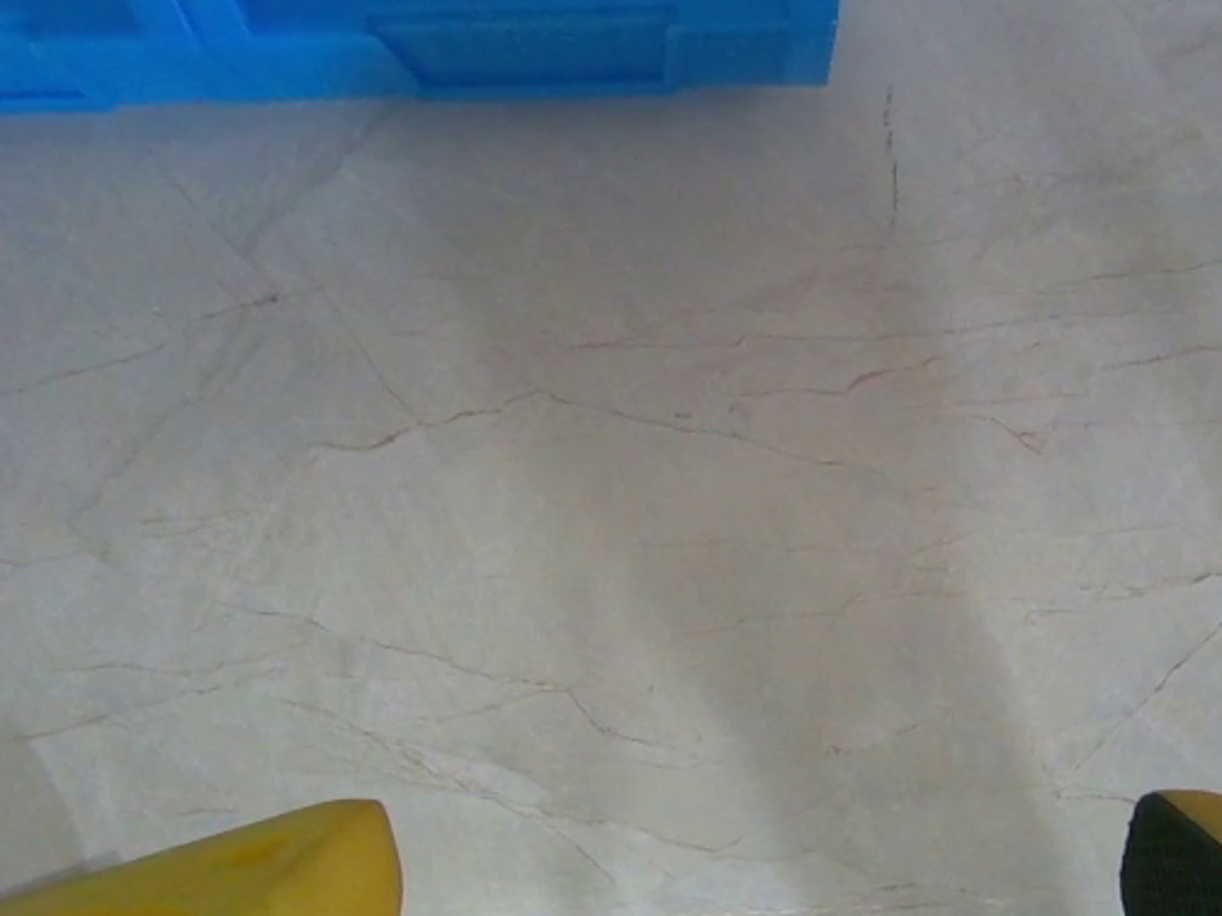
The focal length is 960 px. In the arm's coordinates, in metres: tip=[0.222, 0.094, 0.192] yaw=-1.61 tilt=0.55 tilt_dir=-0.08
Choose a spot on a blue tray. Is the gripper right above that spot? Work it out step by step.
Blue tray: pixel (112, 1)
Where the gripper would land: (745, 669)
Offset right in the picture ≈ -0.145 m
Offset up in the picture ≈ 0.161 m
Picture right, in the arm's axes = (cos(yaw), sin(yaw)) = (cos(-1.61), sin(-1.61)) = (-0.039, -0.999)
Picture up, in the arm's axes = (-sin(yaw), cos(yaw)) = (0.999, -0.039)
Move = offset right * picture right + offset up * picture up = -0.145 * (-0.039, -0.999) + 0.161 * (0.999, -0.039) = (0.166, 0.139) m
Goal = tip + move = (0.222, 0.094) + (0.166, 0.139) = (0.388, 0.233) m
Distance to move = sqrt(0.166^2 + 0.139^2) = 0.217 m
Lined up (within 0.02 m)? 0.217 >= 0.02, so no
